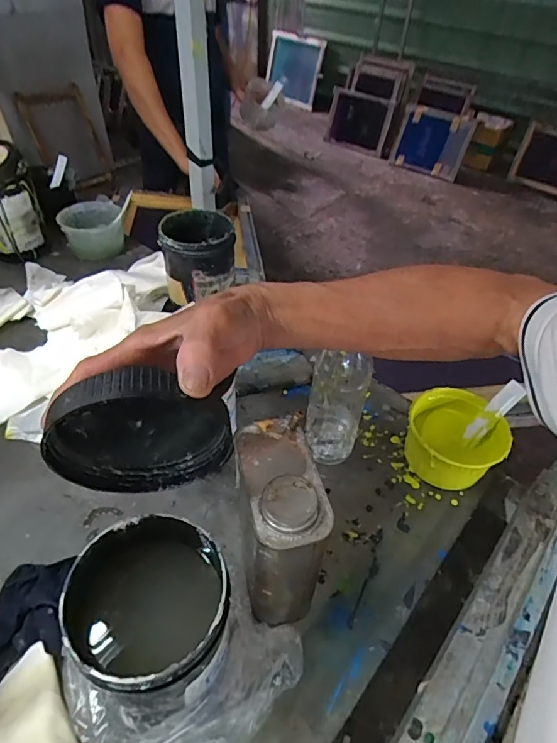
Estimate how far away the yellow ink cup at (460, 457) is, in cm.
55.4
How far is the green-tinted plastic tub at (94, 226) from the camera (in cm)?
85.8
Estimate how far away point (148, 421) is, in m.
0.272
